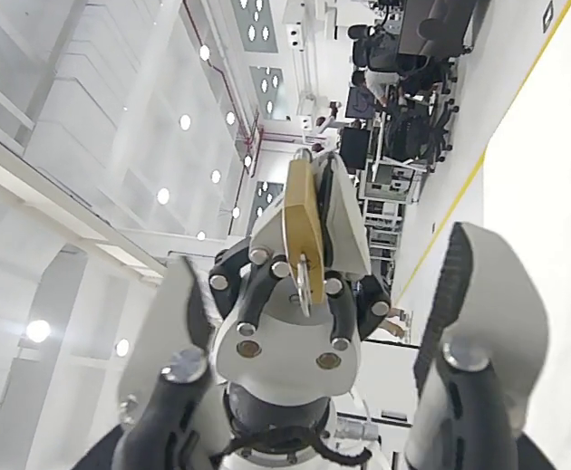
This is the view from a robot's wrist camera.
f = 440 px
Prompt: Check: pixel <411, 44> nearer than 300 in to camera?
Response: Yes.

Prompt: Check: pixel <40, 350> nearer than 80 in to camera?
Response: No.

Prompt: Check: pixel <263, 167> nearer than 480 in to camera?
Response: Yes.

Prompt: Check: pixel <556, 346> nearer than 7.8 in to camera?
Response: No.

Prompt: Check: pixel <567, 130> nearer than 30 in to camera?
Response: Yes.

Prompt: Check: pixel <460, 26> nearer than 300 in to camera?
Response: Yes.

